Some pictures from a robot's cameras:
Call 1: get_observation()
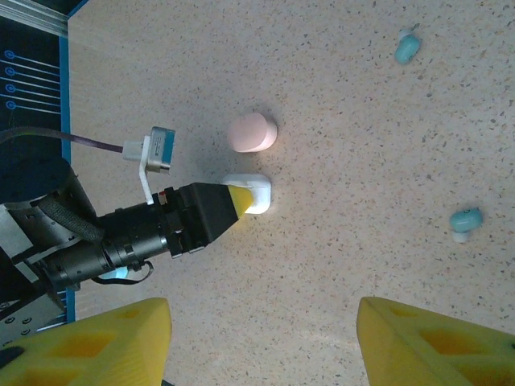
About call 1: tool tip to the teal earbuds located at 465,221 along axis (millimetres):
133
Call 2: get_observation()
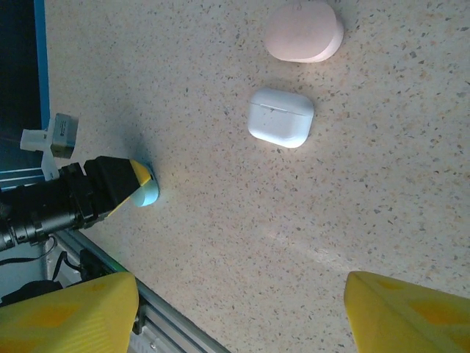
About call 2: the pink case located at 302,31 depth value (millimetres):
210
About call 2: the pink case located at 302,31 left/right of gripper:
right
